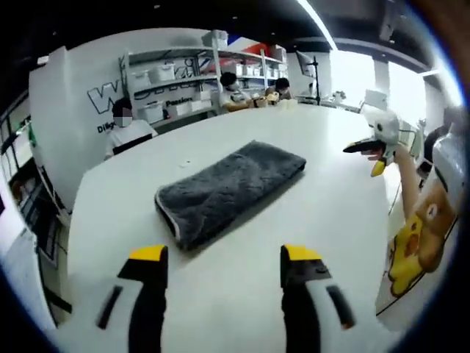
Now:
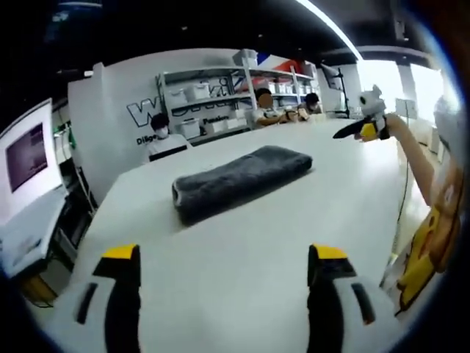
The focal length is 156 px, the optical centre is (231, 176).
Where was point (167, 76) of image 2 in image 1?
[132, 57]
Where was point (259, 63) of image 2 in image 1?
[228, 44]
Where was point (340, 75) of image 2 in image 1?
[314, 63]
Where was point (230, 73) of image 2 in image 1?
[197, 54]
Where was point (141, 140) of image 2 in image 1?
[102, 128]
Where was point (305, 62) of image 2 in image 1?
[276, 46]
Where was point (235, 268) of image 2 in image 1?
[267, 302]
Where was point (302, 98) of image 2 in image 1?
[269, 80]
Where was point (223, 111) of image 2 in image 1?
[187, 92]
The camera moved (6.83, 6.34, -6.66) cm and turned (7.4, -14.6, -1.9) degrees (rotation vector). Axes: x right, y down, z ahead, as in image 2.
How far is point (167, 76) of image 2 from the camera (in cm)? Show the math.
In image 1: (132, 57)
Lens distortion: too large to triangulate
Depth ≈ 200.0 cm
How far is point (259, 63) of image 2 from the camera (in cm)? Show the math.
In image 1: (228, 44)
Lens distortion: too large to triangulate
Depth ≈ 312.0 cm
